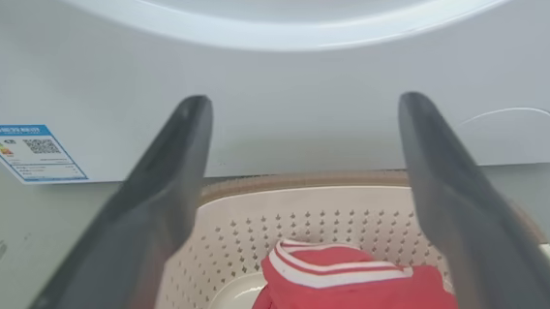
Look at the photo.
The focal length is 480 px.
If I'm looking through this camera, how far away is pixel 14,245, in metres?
0.537
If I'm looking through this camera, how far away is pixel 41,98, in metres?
0.403
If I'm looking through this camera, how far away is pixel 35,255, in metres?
0.530
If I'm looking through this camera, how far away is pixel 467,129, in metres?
0.440
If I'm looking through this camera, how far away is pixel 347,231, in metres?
0.436
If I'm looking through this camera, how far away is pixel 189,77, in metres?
0.378
